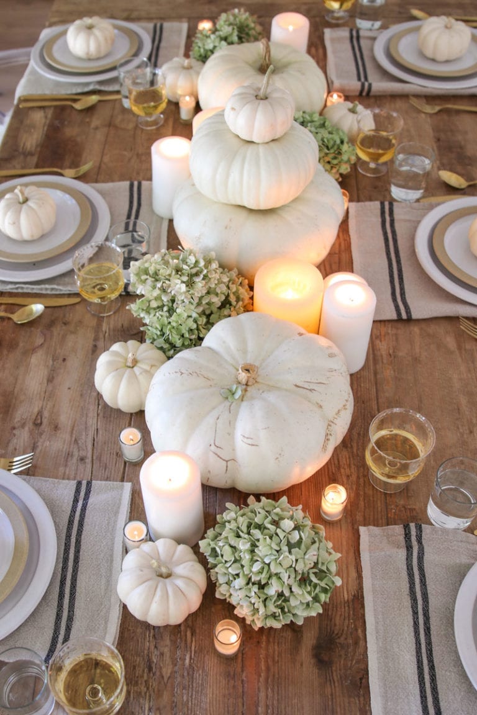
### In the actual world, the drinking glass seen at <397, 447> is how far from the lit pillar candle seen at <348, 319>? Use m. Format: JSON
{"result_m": 0.18}

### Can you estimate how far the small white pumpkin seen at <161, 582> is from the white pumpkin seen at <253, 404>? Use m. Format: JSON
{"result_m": 0.24}

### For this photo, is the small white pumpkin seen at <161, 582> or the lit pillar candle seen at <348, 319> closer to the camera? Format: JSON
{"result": "small white pumpkin"}

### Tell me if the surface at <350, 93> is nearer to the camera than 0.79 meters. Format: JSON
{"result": false}

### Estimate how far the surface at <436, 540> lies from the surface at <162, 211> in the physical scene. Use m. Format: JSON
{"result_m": 0.70}

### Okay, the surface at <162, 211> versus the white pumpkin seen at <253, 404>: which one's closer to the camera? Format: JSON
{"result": "white pumpkin seen at <253, 404>"}

